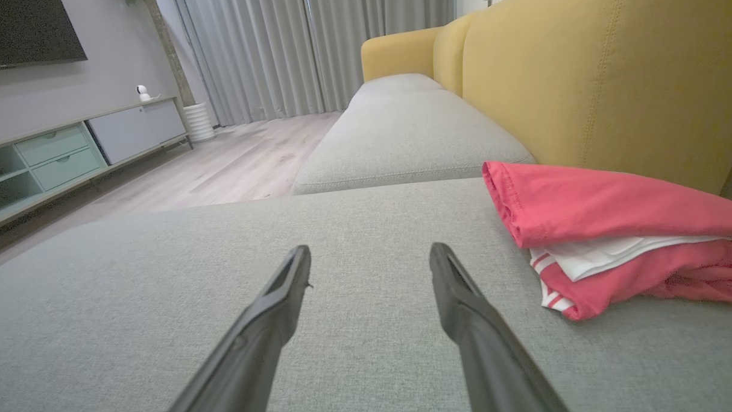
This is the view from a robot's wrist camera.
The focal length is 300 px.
<question>how far apart the low cabinet @ <70, 151> and the spot at <689, 388></question>
<answer>They're about 266 cm apart.</answer>
<question>Which of these two is further from the camera: the low cabinet @ <70, 151>, the spot at <331, 383>?</question>
<answer>Farther: the low cabinet @ <70, 151></answer>
<question>Depth to the spot at <303, 368>, please.</question>
<answer>About 20 cm from the camera.</answer>
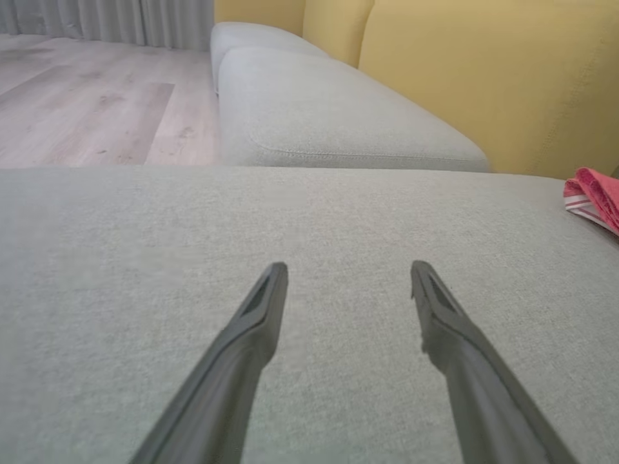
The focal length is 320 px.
<question>how far apart the spot at <113, 218> and the spot at <30, 112></question>
<answer>They're about 164 cm apart.</answer>
<question>Which of these two is further from the camera: the spot at <194, 261>, the spot at <113, 218>?</question>
<answer>Farther: the spot at <113, 218></answer>
<question>Depth to the spot at <220, 412>, please.</question>
<answer>About 6 cm from the camera.</answer>
